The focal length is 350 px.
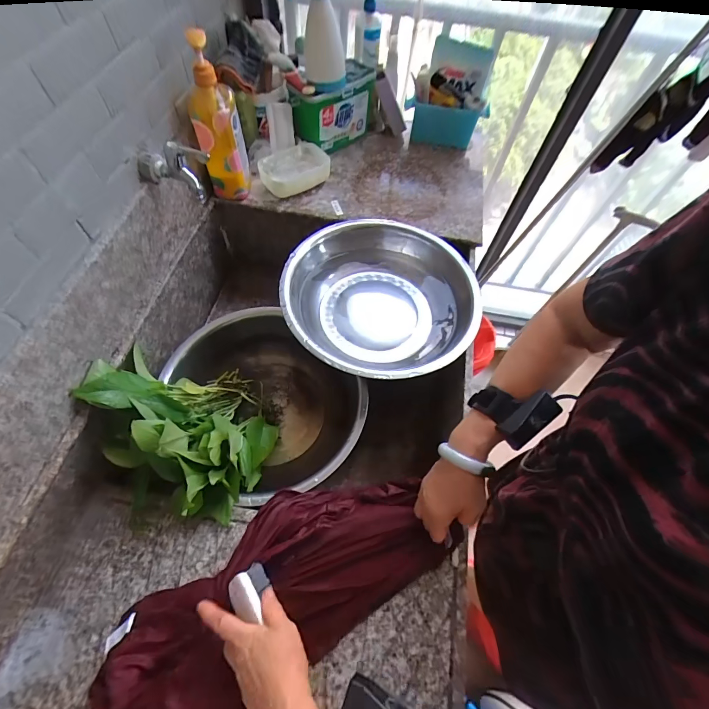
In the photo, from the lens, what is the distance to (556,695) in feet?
1.51

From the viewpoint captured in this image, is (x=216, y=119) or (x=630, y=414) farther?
(x=216, y=119)

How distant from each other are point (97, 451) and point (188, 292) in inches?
13.47

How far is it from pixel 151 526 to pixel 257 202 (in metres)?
0.63

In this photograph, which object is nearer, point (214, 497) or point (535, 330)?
point (535, 330)

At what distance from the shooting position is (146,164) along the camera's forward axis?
1.827ft

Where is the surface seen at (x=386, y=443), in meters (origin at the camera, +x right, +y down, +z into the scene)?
(0.062, 0.174, 0.684)

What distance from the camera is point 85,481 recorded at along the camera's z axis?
1.743 ft

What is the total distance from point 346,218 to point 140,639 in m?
0.76

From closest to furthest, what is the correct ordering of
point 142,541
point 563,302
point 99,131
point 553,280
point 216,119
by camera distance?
point 563,302, point 99,131, point 142,541, point 216,119, point 553,280

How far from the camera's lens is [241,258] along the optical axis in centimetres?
86.8

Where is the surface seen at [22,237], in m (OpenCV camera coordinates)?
(-0.380, -0.133, 0.401)

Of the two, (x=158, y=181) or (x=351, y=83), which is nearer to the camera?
(x=158, y=181)

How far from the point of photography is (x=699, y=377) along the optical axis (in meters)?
0.21

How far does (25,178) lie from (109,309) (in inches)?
7.39

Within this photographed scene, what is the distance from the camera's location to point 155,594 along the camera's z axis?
1.586 feet

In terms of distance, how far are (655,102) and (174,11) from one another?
96.3cm

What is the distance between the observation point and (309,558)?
18.63 inches

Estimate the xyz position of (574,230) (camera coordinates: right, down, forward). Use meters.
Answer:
(0.824, -0.465, 1.324)

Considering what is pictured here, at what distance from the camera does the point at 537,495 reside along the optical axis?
1.588ft

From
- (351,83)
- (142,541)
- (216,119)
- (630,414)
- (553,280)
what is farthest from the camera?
(553,280)

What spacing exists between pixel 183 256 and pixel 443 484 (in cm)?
62.5

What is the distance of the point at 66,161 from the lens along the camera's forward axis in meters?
0.44
